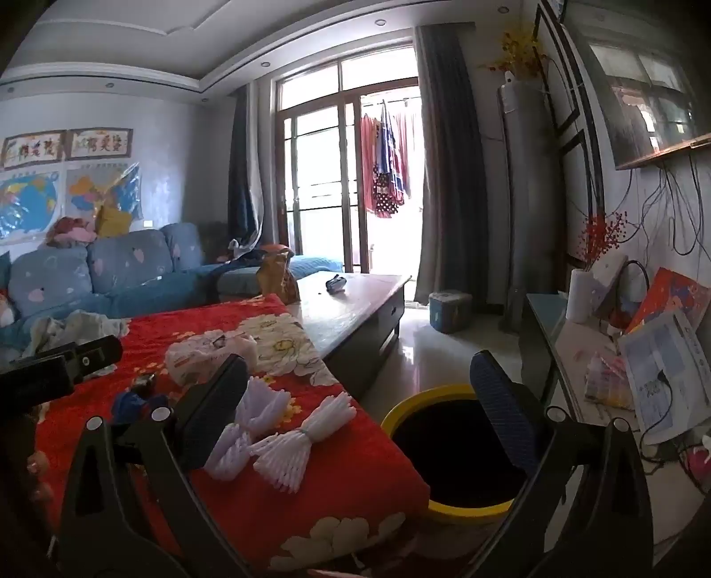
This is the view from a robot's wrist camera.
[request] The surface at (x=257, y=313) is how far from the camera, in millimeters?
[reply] roughly 707 millimeters
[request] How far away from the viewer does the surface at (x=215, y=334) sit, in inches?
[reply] roughly 22.2 inches
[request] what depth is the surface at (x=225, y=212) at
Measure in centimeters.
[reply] roughly 319.2 centimeters
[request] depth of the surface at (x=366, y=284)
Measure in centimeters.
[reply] roughly 166.3 centimeters
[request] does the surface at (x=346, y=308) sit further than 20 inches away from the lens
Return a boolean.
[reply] true
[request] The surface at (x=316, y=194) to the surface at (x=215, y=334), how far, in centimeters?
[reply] roughly 253.8 centimeters
